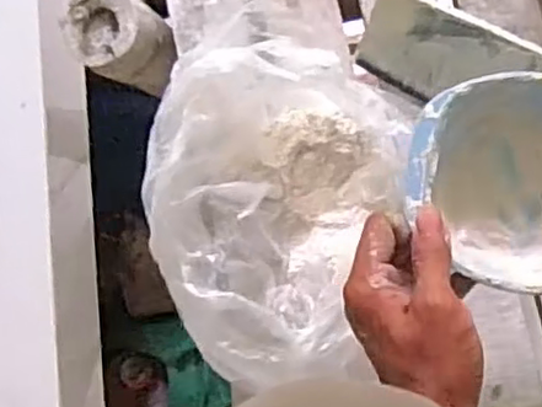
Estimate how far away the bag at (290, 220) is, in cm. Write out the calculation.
Edges: (302, 23), (236, 395)
Real span ≈ 27.4 cm
Span in the image = √((302 − 236)² + (395 − 23)²) = 378 px
Focal length ≈ 780 px
Depth = focal length × real span ÷ span in the image = 780 × 27.4 ÷ 378 = 56.5 cm
